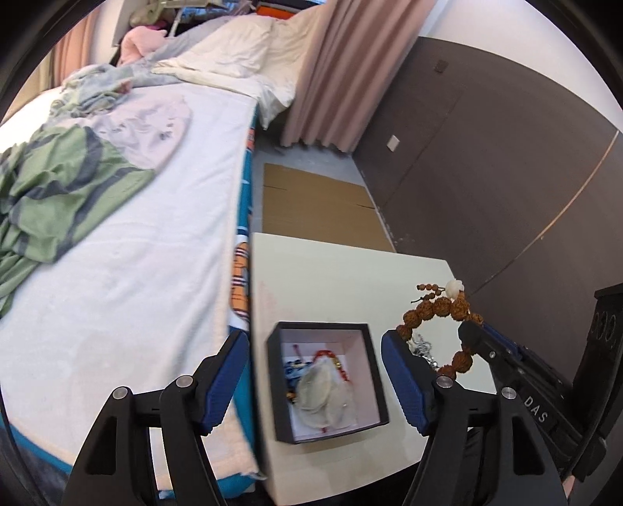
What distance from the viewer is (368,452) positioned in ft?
0.719

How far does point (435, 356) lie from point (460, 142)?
985 mm

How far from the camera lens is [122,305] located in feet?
0.698

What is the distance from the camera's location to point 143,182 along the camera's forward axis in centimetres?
31.4

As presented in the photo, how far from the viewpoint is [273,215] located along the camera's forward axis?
3.518 feet

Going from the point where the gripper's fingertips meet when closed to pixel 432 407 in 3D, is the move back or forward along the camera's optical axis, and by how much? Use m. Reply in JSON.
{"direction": "back", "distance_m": 0.066}

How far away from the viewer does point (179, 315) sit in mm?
237

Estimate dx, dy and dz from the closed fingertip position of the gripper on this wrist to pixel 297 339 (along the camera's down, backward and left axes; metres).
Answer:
(0.043, -0.131, 0.018)

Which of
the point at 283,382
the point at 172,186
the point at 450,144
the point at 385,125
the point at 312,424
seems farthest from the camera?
the point at 385,125

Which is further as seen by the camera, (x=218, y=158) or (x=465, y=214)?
(x=465, y=214)

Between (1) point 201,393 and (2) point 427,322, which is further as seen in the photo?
(2) point 427,322

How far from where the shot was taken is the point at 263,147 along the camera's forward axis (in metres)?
1.402

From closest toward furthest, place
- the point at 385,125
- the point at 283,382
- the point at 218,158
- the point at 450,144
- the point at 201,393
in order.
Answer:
the point at 201,393 < the point at 283,382 < the point at 218,158 < the point at 450,144 < the point at 385,125

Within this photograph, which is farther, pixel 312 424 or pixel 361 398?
pixel 361 398

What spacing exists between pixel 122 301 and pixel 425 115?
1461 millimetres

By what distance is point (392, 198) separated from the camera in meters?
1.294

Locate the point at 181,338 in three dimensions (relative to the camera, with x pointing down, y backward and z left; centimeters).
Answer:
(7.3, -22.3, 14.2)

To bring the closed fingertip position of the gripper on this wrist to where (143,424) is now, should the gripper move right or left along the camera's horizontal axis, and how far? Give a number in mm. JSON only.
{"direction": "left", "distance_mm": 60}

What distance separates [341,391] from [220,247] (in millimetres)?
242

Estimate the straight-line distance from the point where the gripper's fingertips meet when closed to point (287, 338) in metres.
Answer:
0.135

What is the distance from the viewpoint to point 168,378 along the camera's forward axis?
0.193 m

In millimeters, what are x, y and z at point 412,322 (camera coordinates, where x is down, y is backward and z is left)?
(45, -190, -85)

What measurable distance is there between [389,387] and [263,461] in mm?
188

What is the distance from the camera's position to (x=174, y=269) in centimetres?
26.8

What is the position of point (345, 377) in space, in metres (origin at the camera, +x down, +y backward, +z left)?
(0.129, -0.266, -0.039)

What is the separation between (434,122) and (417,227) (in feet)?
1.924

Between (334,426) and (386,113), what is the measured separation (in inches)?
68.83
